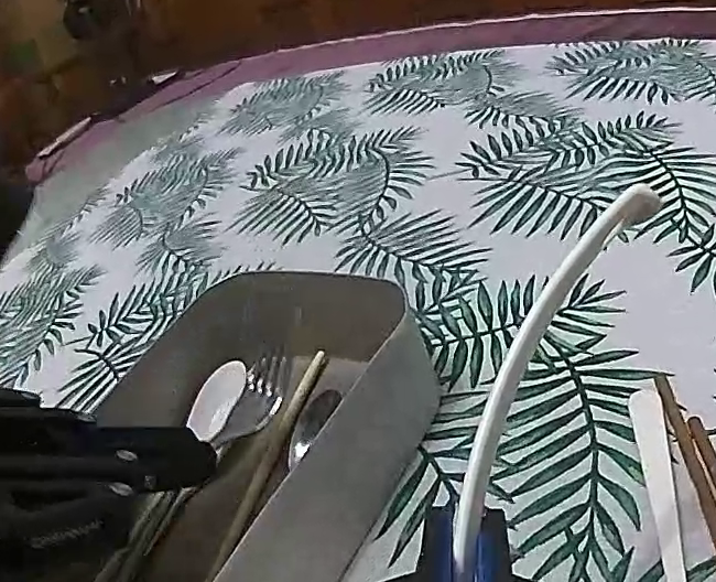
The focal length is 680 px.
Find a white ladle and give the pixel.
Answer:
[532, 337]

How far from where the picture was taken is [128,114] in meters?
1.648

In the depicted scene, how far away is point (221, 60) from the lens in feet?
6.029

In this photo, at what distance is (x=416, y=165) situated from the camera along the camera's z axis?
0.508 m

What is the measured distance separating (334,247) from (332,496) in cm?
23.8

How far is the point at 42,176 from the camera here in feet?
4.929

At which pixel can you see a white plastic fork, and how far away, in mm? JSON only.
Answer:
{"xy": [661, 503], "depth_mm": 209}

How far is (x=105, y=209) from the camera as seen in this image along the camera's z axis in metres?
0.703

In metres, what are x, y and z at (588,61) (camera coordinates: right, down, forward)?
(0.213, -0.225, 0.600)

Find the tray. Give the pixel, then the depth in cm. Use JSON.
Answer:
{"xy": [357, 415], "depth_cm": 23.7}

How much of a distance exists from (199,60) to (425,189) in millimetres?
1634

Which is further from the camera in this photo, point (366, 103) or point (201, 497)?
point (366, 103)

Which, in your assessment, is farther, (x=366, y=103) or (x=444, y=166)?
(x=366, y=103)

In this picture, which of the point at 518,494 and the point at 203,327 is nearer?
the point at 518,494

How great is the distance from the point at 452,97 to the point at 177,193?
278mm

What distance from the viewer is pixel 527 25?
1.172m

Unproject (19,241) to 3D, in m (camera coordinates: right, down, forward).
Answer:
(-0.412, -0.067, 0.750)

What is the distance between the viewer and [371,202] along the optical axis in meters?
0.482

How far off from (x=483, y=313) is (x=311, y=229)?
178 millimetres

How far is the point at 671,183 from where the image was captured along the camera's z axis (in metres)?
0.380
